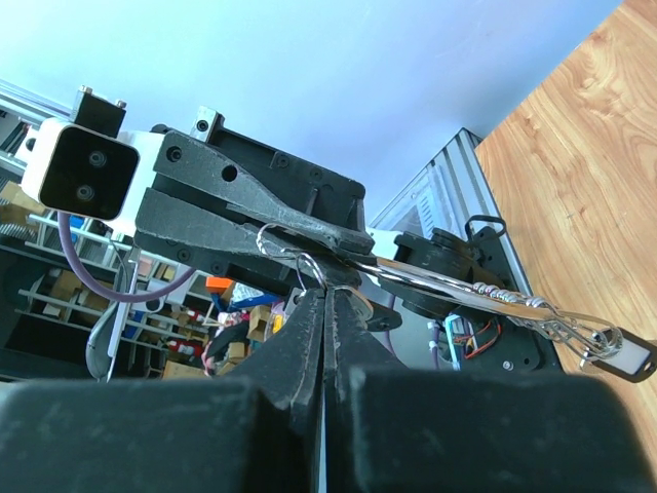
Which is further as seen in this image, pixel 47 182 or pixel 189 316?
pixel 189 316

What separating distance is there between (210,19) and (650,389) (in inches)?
25.15

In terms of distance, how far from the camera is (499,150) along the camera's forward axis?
2.032ft

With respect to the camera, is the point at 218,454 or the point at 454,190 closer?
the point at 218,454

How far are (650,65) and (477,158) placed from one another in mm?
235

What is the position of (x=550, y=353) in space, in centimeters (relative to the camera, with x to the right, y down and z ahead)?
(22.5, 10.8, 44.4)

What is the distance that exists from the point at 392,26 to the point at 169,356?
435.6 centimetres

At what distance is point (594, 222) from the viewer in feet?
1.481

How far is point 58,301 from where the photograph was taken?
4.205 metres

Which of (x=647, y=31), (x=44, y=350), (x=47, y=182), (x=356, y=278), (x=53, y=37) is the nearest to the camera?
(x=356, y=278)

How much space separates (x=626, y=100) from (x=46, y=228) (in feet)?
14.890

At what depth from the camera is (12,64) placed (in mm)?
631

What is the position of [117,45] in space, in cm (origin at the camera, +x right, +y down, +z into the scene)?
(-29.7, -28.2, 61.2)

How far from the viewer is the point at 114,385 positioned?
0.034 meters

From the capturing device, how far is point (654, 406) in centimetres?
35.0

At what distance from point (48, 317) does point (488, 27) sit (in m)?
4.655

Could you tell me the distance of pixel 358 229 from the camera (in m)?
0.206

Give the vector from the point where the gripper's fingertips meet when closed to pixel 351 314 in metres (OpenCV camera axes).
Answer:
(0.013, 0.000, -0.036)

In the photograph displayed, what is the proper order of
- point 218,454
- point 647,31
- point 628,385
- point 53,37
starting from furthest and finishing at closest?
point 53,37, point 647,31, point 628,385, point 218,454

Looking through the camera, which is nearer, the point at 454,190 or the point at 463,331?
the point at 463,331

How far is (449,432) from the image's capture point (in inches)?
1.24

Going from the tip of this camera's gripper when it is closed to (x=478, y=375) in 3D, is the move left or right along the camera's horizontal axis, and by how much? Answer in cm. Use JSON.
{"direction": "right", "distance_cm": 1.8}

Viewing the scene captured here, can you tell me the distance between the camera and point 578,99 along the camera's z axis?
20.68 inches

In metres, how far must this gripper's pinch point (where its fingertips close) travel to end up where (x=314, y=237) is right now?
0.021

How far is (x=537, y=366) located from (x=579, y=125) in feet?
0.924

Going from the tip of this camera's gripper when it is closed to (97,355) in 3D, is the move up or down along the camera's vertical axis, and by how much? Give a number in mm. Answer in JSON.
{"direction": "down", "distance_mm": 120}

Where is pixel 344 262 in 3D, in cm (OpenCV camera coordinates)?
(0.6, 0.6, 15.4)
